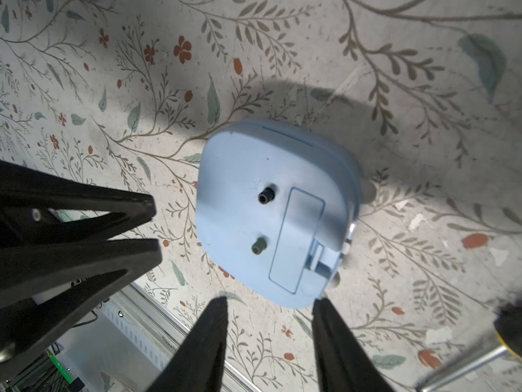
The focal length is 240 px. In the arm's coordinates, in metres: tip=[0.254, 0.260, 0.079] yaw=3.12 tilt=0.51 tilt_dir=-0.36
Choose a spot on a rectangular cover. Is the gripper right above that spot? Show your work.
Rectangular cover: at (297, 239)
Where the gripper would land: (304, 261)
Offset right in the picture ≈ -0.004 m
Offset up in the picture ≈ 0.011 m
Picture right, in the arm's axes = (cos(yaw), sin(yaw)) = (cos(3.12), sin(3.12)) = (-1.000, 0.022)
Picture up, in the arm's axes = (-sin(yaw), cos(yaw)) = (-0.022, -1.000)
Move = offset right × picture right + offset up × picture up = -0.004 × (-1.000, 0.022) + 0.011 × (-0.022, -1.000) = (0.004, -0.011) m
Target = tip + move = (0.254, 0.260) + (0.004, -0.011) = (0.258, 0.249) m
Distance to move = √(0.004² + (-0.011)²) = 0.012 m
Lined up (within 0.02 m)? 0.012 < 0.02, so yes
